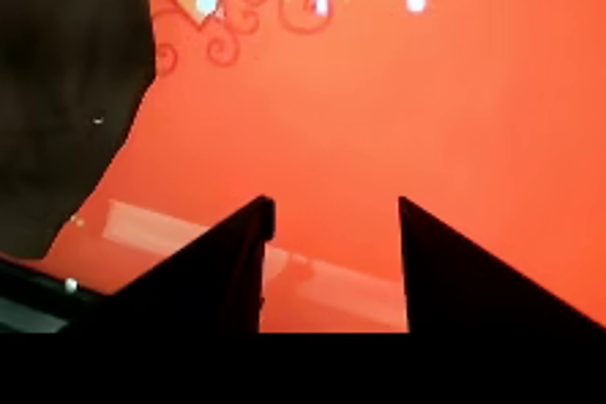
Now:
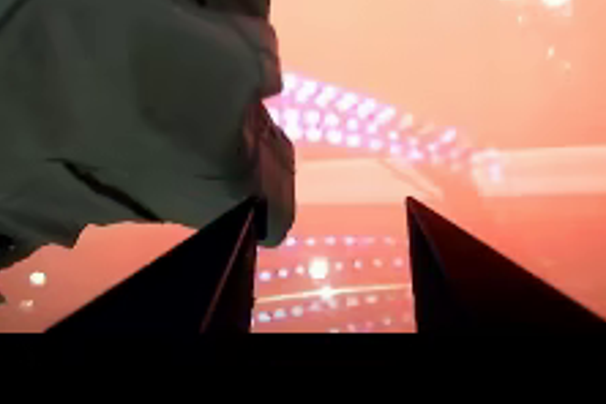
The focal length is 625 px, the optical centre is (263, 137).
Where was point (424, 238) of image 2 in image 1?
on the gripper
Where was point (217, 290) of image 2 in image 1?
on the gripper
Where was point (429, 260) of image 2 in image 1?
on the gripper
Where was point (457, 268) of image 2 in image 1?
on the gripper
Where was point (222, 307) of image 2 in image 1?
on the gripper
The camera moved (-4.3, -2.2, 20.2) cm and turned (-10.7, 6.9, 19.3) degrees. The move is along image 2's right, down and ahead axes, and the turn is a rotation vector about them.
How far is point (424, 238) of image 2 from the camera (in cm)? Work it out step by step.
In image 1: it moves with the camera, so can't triangulate
Depth by eye ≈ 14.0 cm
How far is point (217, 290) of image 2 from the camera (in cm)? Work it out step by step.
In image 1: it moves with the camera, so can't triangulate
Depth by eye ≈ 11.9 cm
